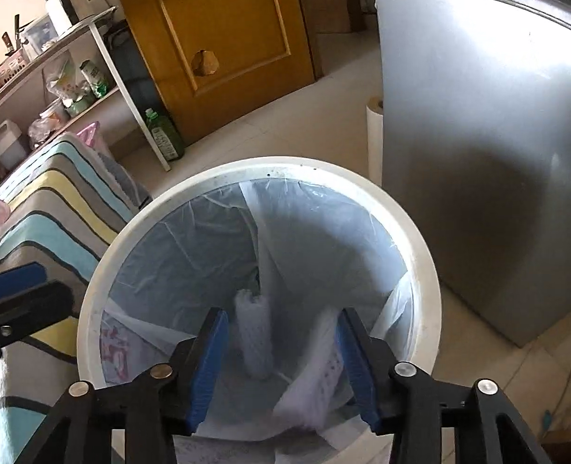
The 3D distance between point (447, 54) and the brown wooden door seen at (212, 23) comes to 1038 mm.
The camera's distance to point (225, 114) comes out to 1232 mm.
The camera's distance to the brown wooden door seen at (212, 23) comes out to 935 mm.
